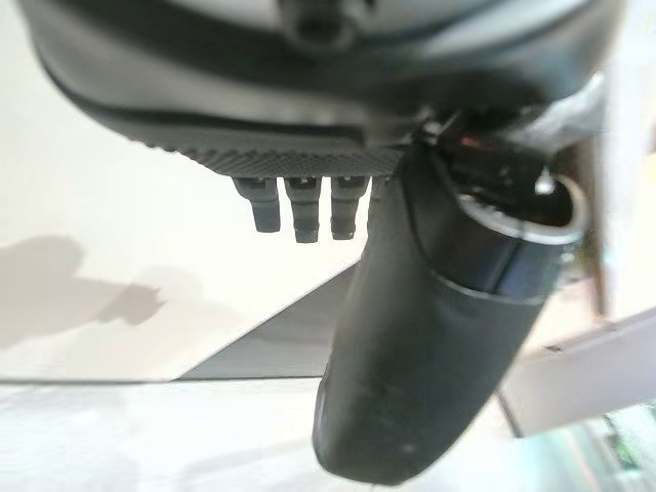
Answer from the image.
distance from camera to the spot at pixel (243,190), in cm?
11.6 cm.
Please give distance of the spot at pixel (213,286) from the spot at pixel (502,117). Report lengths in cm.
40.4 cm.
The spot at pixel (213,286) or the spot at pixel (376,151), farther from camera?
The spot at pixel (213,286).
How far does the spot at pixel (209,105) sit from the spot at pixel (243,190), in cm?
6.2 cm.
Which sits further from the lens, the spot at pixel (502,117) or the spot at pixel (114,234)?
The spot at pixel (114,234).
